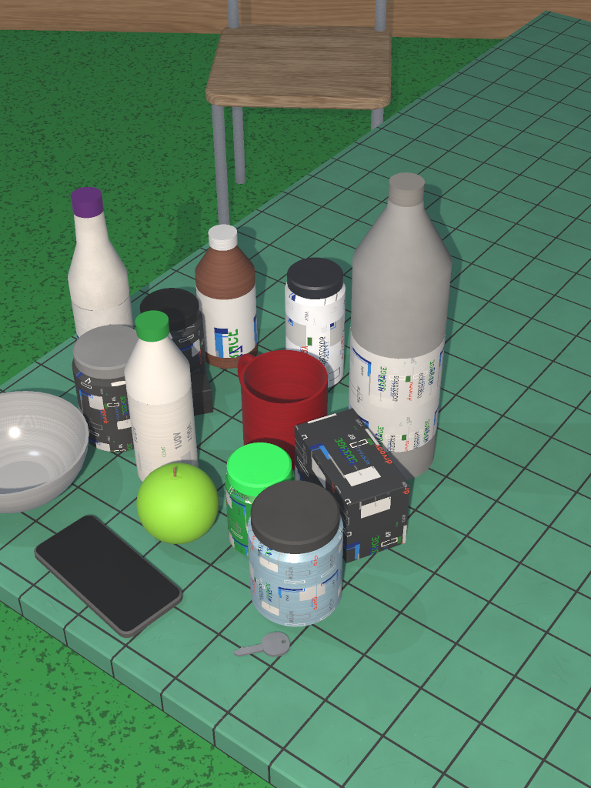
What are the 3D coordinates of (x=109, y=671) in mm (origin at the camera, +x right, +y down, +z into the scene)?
(-160, 239, 1017)

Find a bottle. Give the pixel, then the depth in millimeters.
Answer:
[400, 327], 1038 millimeters

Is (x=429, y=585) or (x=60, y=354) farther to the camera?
(x=60, y=354)

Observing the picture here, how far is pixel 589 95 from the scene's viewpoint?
5.886 feet

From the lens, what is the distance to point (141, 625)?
3.342 ft

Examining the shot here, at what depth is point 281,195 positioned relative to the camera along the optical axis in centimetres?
157.9

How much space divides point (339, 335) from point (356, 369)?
13.8 centimetres

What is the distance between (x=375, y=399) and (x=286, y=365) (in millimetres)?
130

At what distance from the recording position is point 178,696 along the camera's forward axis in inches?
38.23

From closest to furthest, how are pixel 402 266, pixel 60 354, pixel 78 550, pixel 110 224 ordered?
pixel 402 266 < pixel 78 550 < pixel 60 354 < pixel 110 224

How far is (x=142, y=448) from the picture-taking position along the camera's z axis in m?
1.128

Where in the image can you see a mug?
(280, 386)

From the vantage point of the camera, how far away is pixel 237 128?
10.638 feet

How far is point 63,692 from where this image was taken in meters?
2.041

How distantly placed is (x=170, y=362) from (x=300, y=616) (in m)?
0.257

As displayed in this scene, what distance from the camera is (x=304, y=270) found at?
120.2 cm

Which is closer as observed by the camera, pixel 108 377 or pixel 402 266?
pixel 402 266

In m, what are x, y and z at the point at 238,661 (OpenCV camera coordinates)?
(-0.048, 0.226, 0.998)

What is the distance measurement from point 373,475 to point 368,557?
8.2cm
